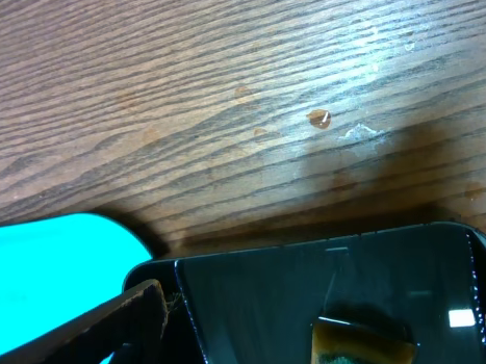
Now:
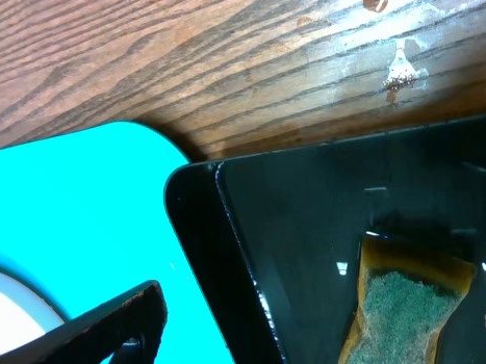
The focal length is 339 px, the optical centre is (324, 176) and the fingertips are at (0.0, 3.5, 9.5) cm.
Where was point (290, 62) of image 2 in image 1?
[248, 165]
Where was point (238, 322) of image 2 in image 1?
out of view
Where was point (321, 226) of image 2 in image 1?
[276, 311]
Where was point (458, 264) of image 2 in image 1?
[400, 347]
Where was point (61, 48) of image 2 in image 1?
[28, 141]
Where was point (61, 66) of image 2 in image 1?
[25, 156]
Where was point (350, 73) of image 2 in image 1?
[300, 176]
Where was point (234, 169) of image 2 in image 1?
[194, 264]
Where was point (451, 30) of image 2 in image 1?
[382, 146]
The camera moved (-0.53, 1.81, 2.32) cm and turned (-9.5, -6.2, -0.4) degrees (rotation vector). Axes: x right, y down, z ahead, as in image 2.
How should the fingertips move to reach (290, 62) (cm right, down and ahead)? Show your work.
Same point in image 1: (248, 165)
Lens distortion: small
Corrected for the turn = (248, 165) rotated by (9.5, 6.2, 0.4) degrees = (285, 108)
Shift in y = 108 − 62 = 46 px
Pixels from centre = 108 − 176 = -68 px
Depth = (focal length × move down − pixels from centre × move ahead) / shift = (339 × 1.81 − (-68) × 2.32) / 46 = (613.59 − (-157.76)) / 46 = 771.35 / 46 = 16.8 cm
Right of the camera = (x − centre x) × depth / focal length = (290 − 324) × 16.8 / 339 = -1.7 cm
Down from the camera = (y − centre y) × depth / focal length = (62 − 176) × 16.8 / 339 = -5.6 cm
From the fingertips = (right, down, depth) − fingertips = (-1.7, -5.6, 16.8) − (0.0, 3.5, 9.5) = (-1.7, -9.1, 7.3) cm
Between the fingers? no
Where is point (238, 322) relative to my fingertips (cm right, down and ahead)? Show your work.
Same point in image 1: out of view, so can't triangulate
Depth ≈ 20.8 cm
Right of the camera = (x − centre x) × depth / focal length = (238 − 324) × 20.8 / 339 = -5.3 cm
Down from the camera = (y − centre y) × depth / focal length = (322 − 176) × 20.8 / 339 = 9.0 cm
From the fingertips = (right, down, depth) − fingertips = (-5.3, 9.0, 20.8) − (0.0, 3.5, 9.5) = (-5.3, 5.5, 11.3) cm
Between the fingers? no
